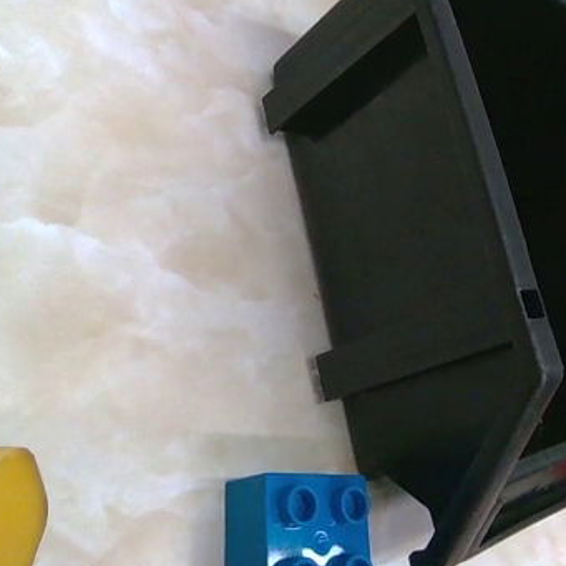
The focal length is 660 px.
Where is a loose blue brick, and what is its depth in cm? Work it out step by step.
Location: (299, 550)
Edge pixels: (226, 556), (370, 556)
Size in pixels = 370 - 226 = 144 px
True size ~ 3.5 cm
Distance = focal length * true size / size in pixels = 660 * 3.5 / 144 = 16.0 cm
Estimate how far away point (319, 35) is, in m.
0.207
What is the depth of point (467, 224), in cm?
16.2
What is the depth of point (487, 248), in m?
0.153
